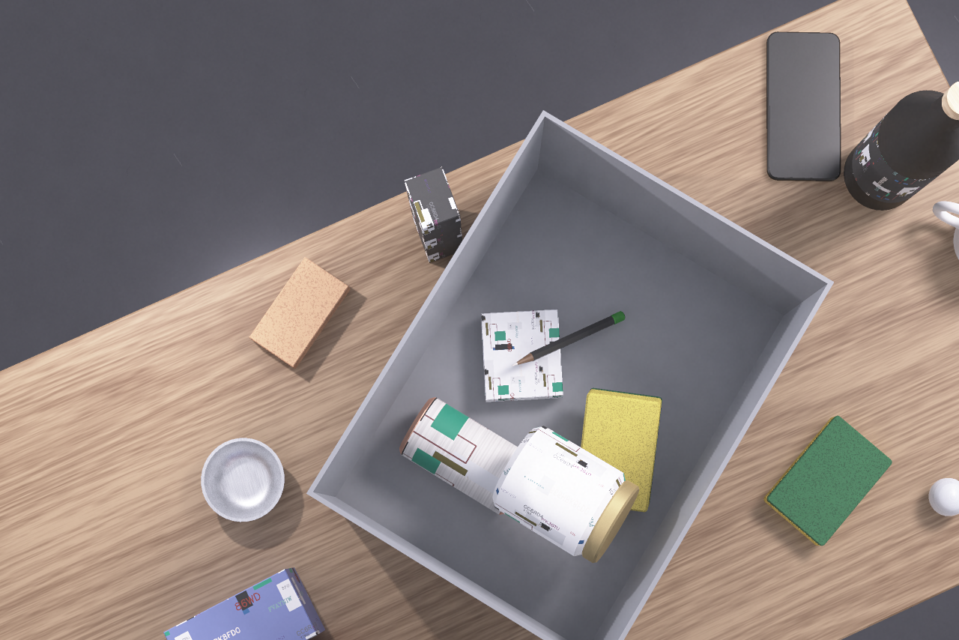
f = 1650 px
Out of the bowl at column 242, row 480 and point column 738, row 40, closest to the camera is the bowl at column 242, row 480.
From the lens, the box at column 257, row 614 is about 5 feet away.
Judging by eye, the ball at column 945, row 497 is 5 feet from the camera.
The offset in depth of point column 353, row 145 relative to the jar at column 564, row 494 is 3 feet.
From where the picture was taken, point column 589, row 247 is about 6 feet away.
In the comparison between point column 173, row 167 and point column 410, row 443, the closer to the camera is point column 410, row 443.
The actual distance between the jar at column 564, row 494 and point column 353, row 145 is close to 4 feet.
